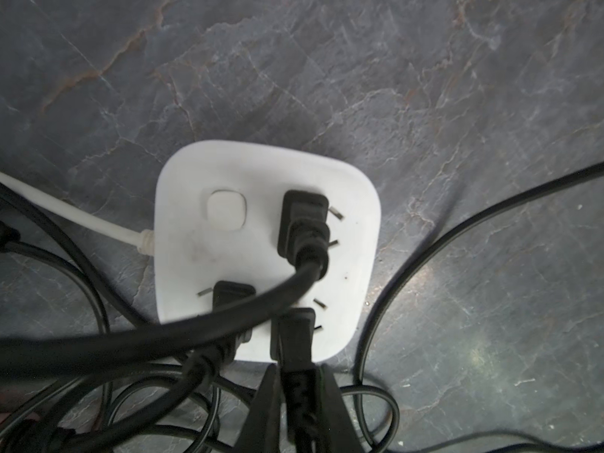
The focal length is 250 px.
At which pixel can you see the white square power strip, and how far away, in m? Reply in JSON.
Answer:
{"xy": [355, 235], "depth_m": 0.111}

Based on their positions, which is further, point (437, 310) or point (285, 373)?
point (437, 310)

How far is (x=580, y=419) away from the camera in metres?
0.206

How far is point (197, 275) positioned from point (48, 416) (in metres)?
0.145

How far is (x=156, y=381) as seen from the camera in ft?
0.511

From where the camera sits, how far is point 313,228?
9.5 centimetres

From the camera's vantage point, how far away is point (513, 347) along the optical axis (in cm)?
17.9

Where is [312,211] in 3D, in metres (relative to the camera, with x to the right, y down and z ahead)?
(0.004, -0.005, 0.101)

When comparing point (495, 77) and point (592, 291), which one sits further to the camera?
point (592, 291)

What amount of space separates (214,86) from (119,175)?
0.063 m

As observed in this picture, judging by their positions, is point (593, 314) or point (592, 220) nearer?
point (592, 220)

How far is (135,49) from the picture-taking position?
0.112 meters

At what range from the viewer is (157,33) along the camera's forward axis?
0.366 ft

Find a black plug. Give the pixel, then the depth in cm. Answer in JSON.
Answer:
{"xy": [294, 333], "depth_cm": 10.1}

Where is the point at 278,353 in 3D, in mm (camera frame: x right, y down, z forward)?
(-10, 48, 102)

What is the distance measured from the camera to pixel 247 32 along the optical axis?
11.5cm

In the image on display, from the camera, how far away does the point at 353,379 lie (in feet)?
0.572

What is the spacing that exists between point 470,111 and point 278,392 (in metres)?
0.151

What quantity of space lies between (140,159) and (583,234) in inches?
10.20
